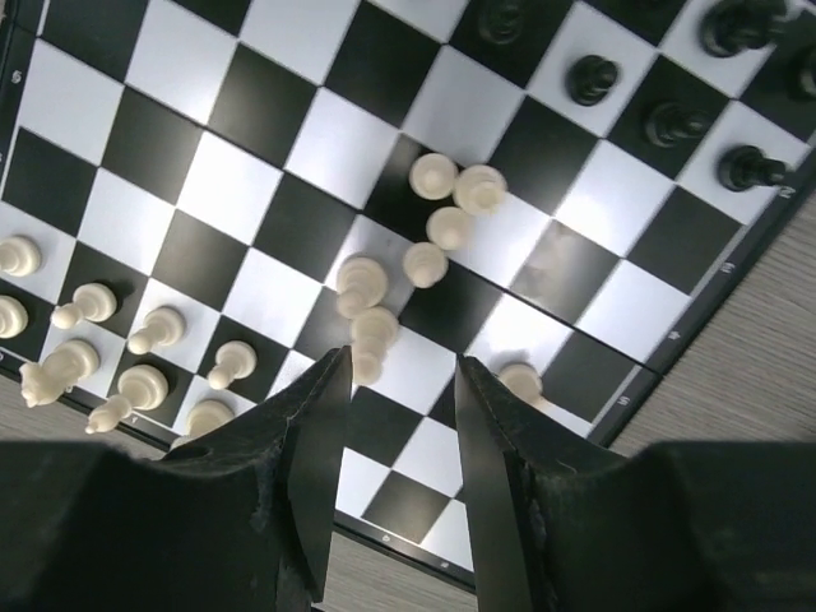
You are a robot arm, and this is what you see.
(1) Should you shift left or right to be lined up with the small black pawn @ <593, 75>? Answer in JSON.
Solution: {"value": "right"}
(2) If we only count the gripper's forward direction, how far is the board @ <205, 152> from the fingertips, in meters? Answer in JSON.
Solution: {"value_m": 0.08}
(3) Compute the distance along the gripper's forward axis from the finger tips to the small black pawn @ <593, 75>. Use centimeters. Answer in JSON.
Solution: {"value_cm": 7}
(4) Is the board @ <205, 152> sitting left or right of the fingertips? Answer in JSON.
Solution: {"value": "left"}
